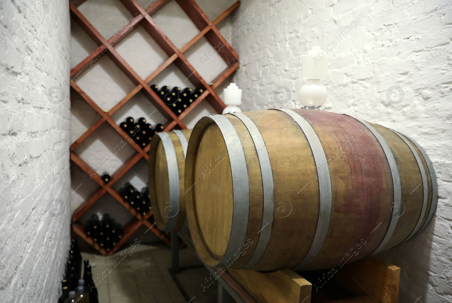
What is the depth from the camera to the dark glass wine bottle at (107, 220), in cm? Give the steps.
Opposite edges: (106, 213), (106, 228)
Physical size parallel to the image plane ≈ 15.9 cm
Size in the image = 228 - 213 = 15 px
Focal length ≈ 320 px
Distance = focal length * physical size / size in the image = 320 * 15.9 / 15 = 339.2 cm
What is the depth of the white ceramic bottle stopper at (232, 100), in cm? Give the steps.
Opposite edges: (232, 82), (231, 112)
Physical size parallel to the image plane ≈ 23.3 cm
Size in the image = sqrt((232 - 231)^2 + (112 - 82)^2) = 30 px
Distance = focal length * physical size / size in the image = 320 * 23.3 / 30 = 248.5 cm
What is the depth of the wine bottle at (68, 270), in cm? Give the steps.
Opposite edges: (69, 260), (67, 283)
Physical size parallel to the image plane ≈ 16.3 cm
Size in the image = sqrt((69 - 67)^2 + (283 - 260)^2) = 23 px
Distance = focal length * physical size / size in the image = 320 * 16.3 / 23 = 226.8 cm
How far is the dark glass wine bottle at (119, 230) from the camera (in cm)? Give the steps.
Opposite edges: (117, 223), (120, 238)
Physical size parallel to the image plane ≈ 16.5 cm
Size in the image = sqrt((120 - 117)^2 + (238 - 223)^2) = 15 px
Distance = focal length * physical size / size in the image = 320 * 16.5 / 15 = 352.0 cm
